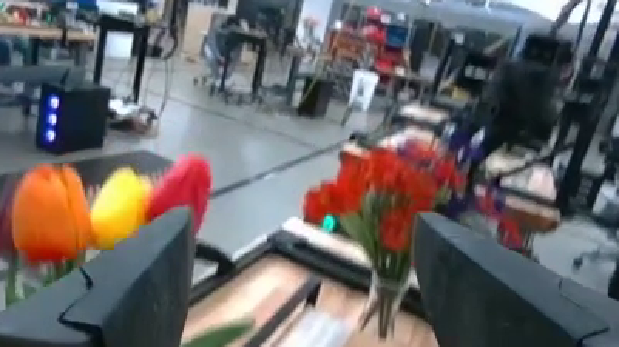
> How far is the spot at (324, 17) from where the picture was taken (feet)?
Around 17.8ft.
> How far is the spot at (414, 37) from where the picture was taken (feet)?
Around 17.3ft.
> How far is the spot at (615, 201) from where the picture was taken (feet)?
Around 6.9ft.
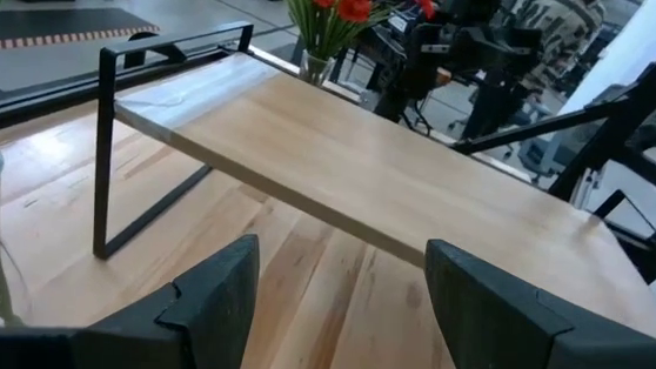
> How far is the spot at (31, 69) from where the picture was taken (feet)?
Around 6.8ft.
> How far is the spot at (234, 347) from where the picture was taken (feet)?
Around 0.3ft.
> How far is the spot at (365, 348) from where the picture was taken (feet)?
Around 1.1ft.
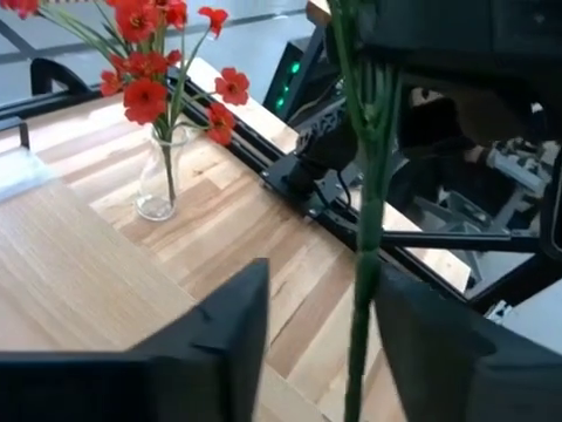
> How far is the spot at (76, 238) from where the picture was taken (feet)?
Around 1.1ft.
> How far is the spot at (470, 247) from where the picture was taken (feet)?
Around 1.8ft.
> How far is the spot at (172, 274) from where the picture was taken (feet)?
Around 1.7ft.
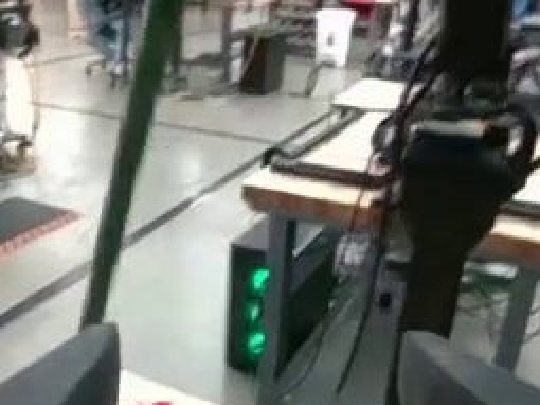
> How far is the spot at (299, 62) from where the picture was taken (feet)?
Around 21.0ft.
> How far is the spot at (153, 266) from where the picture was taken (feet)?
Around 10.3ft.
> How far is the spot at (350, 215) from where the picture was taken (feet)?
Around 5.4ft.
